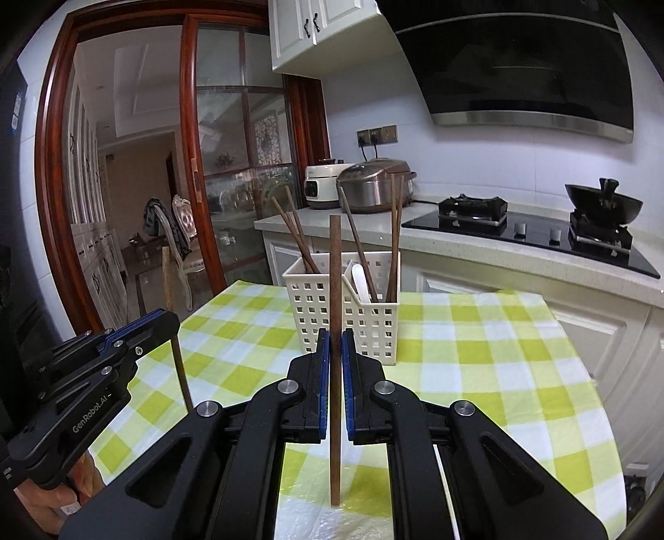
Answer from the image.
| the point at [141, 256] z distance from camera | 428cm |
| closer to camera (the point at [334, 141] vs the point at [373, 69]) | the point at [373, 69] |
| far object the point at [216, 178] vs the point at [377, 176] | the point at [216, 178] |
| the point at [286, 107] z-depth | 135cm |
